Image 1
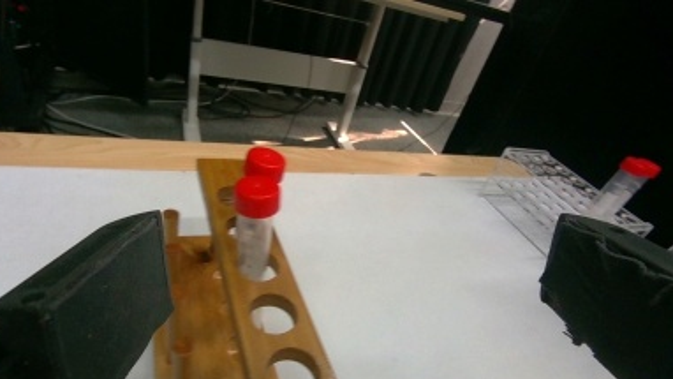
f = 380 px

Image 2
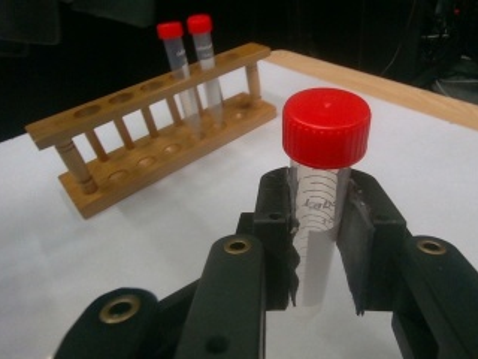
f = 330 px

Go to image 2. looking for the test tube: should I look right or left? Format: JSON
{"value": "right"}
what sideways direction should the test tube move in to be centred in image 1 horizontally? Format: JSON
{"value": "left"}
